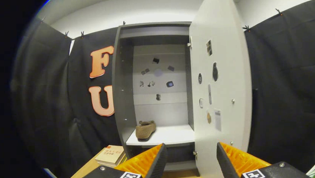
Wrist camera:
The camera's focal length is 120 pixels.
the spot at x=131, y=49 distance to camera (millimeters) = 751
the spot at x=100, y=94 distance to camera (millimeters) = 1006
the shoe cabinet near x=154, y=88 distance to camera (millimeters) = 795
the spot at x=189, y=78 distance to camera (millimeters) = 702
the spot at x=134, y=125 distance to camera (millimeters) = 727
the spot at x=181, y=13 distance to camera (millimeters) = 1184
